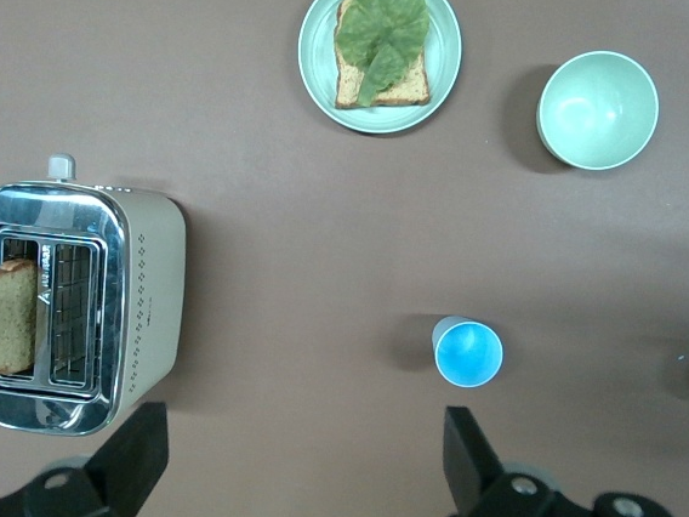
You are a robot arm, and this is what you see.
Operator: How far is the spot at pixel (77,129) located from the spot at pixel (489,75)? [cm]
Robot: 54.2
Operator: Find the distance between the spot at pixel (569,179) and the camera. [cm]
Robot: 60.5
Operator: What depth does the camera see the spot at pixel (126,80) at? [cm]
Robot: 60.4
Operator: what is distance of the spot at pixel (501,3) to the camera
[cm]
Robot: 58.7
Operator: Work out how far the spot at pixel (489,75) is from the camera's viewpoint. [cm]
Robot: 59.5
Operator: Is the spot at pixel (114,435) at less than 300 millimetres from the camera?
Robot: yes
